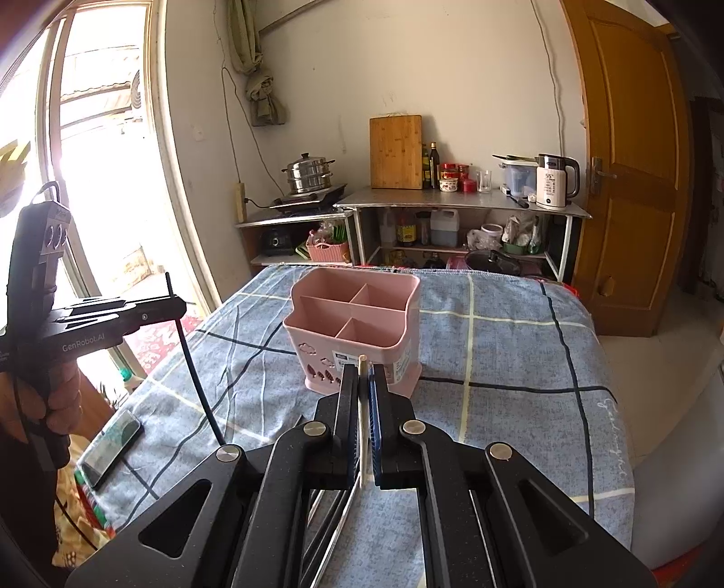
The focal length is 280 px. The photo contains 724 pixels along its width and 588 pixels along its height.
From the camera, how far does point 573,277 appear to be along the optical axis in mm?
1106

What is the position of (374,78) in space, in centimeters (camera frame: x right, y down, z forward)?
(8.2, -128.8, 120.5)

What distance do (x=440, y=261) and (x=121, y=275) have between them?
3936mm

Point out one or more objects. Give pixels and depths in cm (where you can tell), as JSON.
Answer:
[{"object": "phone-like slab", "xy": [113, 448]}, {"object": "black chopstick", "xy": [194, 377]}, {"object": "desk", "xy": [521, 362], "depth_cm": 33.8}]

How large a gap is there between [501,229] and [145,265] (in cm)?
425.4

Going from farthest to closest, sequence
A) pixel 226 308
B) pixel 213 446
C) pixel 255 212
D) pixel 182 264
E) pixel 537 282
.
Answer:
pixel 255 212
pixel 182 264
pixel 226 308
pixel 537 282
pixel 213 446

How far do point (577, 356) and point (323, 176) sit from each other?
4.548ft

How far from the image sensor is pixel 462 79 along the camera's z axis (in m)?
1.059

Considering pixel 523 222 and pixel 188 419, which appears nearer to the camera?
pixel 188 419

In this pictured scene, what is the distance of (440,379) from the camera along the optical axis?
348 millimetres

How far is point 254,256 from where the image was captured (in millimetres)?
1629

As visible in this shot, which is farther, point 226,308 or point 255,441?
point 226,308

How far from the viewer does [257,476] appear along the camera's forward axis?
0.060 m

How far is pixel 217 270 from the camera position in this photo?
140.5cm

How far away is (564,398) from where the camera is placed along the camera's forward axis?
0.889 ft

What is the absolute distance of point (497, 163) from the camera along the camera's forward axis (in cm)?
125.0

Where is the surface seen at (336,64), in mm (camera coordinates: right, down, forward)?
(-139, -1427, 1202)

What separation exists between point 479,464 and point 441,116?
1632 mm
